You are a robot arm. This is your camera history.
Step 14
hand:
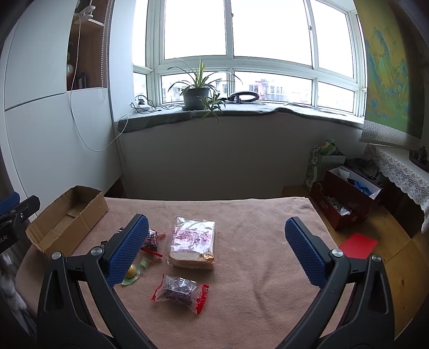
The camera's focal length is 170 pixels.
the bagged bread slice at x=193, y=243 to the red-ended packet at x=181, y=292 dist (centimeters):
10
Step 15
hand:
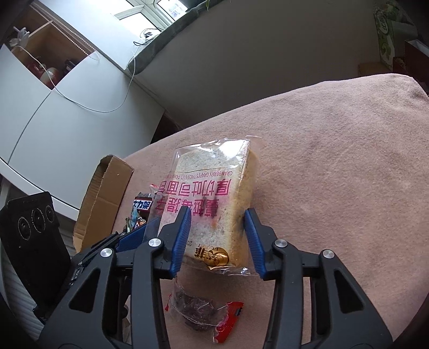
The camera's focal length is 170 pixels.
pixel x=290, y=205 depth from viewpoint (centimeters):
14
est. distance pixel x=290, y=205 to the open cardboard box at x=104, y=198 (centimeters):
35
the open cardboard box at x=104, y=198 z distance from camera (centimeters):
30
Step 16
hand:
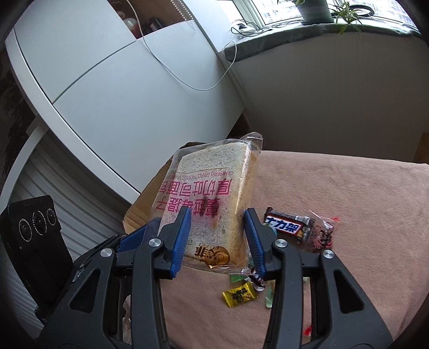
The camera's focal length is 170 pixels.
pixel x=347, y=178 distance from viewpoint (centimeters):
21
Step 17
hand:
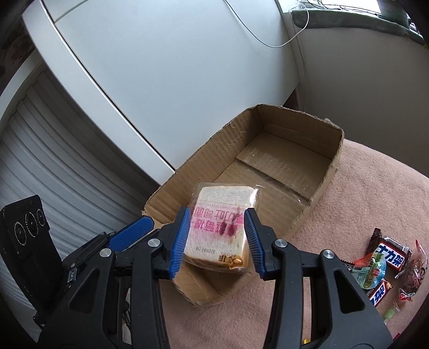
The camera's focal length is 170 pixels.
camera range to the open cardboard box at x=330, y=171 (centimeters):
14
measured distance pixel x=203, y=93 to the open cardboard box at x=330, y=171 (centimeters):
27
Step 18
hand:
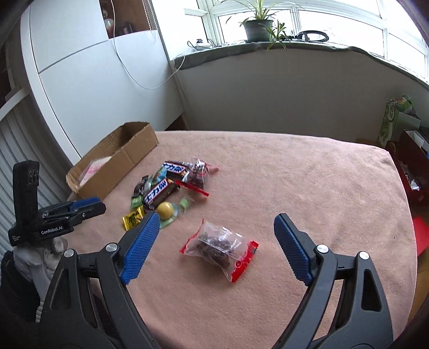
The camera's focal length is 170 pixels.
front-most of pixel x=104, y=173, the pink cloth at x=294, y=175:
pink cloth at x=294, y=175
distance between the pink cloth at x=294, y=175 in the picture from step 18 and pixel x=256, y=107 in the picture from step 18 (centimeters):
58
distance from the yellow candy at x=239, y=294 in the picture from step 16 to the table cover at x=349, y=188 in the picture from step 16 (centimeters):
23
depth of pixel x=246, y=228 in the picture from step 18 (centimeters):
21
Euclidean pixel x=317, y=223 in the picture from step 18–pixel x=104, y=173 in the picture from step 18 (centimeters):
40
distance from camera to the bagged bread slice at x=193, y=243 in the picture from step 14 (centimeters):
28
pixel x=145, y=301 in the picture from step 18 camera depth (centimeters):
15
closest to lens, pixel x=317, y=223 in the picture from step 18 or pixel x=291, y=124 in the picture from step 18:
pixel x=317, y=223 in the picture from step 18
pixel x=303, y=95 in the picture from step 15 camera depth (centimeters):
18
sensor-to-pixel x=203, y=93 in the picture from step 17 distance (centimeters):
30
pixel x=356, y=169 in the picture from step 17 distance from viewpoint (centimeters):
17
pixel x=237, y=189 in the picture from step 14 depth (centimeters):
94
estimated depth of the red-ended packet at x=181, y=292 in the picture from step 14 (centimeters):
19
